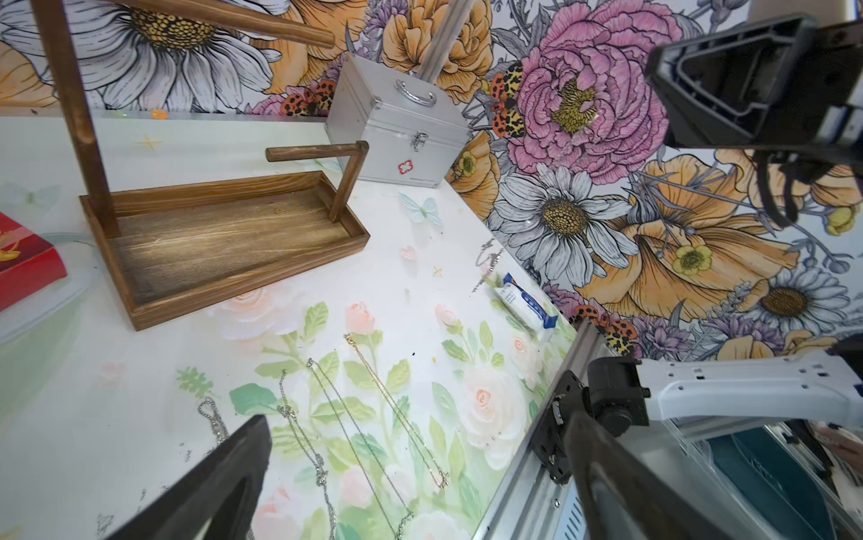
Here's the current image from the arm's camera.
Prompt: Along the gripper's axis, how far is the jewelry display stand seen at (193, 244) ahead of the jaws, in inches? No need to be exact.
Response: 11 inches

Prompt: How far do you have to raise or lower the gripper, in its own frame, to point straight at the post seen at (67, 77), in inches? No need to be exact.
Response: up 4 inches

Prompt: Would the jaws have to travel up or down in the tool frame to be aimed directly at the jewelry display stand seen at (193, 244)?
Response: down

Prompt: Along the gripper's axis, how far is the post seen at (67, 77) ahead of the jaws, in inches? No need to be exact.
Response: 8 inches

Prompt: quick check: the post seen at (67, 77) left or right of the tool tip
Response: left

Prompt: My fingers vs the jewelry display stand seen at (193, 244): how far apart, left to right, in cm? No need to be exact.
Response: left 29 centimetres

